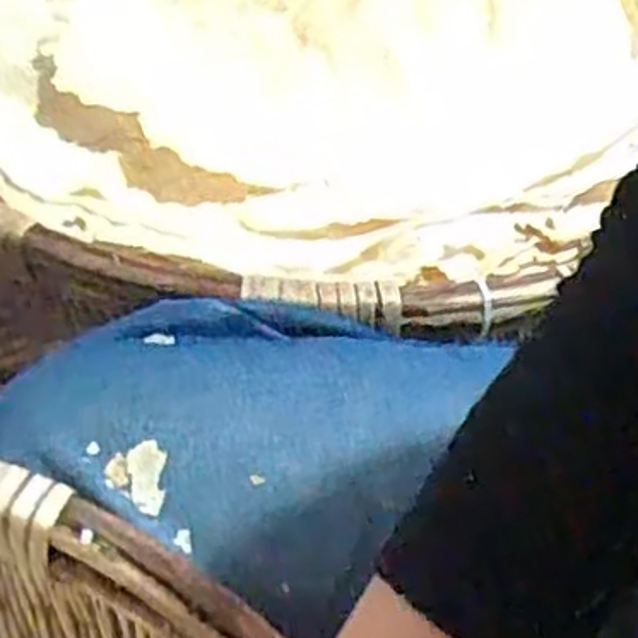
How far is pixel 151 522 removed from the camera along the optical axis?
45.0cm

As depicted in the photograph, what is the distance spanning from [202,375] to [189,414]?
2.6 centimetres

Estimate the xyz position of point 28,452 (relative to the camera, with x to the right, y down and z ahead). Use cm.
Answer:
(-12.0, 5.6, 45.8)

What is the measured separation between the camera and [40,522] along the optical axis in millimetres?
429

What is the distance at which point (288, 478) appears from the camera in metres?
0.453

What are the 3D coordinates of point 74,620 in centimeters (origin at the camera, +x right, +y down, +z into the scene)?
(-10.4, 13.0, 46.9)

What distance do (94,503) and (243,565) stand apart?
0.066 m

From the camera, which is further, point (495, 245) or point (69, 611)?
point (495, 245)

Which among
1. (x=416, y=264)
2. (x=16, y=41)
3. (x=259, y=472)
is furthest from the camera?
(x=16, y=41)

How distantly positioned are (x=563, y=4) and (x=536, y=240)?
0.288 meters

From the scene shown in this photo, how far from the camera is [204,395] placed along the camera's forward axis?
1.549ft

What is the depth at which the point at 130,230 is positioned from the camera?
0.623 meters

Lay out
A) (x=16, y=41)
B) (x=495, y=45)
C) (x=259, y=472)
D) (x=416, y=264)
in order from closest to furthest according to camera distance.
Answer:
1. (x=259, y=472)
2. (x=416, y=264)
3. (x=16, y=41)
4. (x=495, y=45)

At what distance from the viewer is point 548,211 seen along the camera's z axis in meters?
0.646

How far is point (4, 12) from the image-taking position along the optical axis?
736mm

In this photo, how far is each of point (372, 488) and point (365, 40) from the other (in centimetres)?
45.5

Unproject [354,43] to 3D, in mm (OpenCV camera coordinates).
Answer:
(29, -209, 800)

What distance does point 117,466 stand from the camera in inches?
18.01

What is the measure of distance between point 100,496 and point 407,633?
0.174 meters

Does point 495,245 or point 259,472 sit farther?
point 495,245

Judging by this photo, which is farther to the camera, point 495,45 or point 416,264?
point 495,45

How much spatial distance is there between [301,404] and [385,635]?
6.27 inches

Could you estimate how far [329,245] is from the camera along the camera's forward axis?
0.627 m
